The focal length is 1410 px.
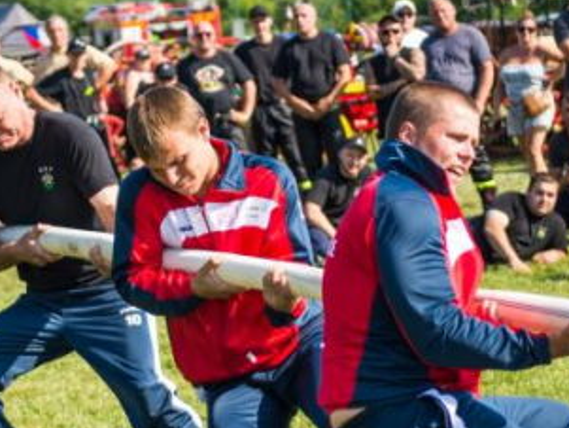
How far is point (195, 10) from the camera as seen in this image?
40191 millimetres

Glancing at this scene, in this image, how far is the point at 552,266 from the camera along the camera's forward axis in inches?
459

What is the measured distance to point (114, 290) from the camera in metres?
5.98

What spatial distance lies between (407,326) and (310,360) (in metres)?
1.20

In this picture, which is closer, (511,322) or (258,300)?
(511,322)

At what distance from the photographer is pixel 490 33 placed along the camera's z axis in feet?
77.0

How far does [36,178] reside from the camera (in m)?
5.99

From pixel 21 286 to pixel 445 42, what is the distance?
4.70 m

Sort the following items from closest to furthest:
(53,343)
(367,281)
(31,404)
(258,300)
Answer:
(367,281) < (258,300) < (53,343) < (31,404)

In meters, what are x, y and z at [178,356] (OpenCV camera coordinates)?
(-0.38, 0.52, 5.08)

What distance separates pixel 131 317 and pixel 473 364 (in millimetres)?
2400

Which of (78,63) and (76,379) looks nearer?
(76,379)

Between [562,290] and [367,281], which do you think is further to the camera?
[562,290]

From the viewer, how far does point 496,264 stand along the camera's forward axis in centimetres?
1185

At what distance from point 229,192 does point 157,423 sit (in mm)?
1171

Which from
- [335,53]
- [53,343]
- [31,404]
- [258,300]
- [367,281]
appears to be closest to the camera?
[367,281]

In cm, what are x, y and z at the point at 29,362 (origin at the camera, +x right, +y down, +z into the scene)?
(-108, 63, 594)

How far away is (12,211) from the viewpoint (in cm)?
605

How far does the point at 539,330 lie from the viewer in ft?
12.8

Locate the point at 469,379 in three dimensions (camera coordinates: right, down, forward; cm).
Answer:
(53, 48, 416)

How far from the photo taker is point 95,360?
5846mm

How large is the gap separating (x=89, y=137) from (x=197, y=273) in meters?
1.42

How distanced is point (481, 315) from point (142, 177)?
149cm
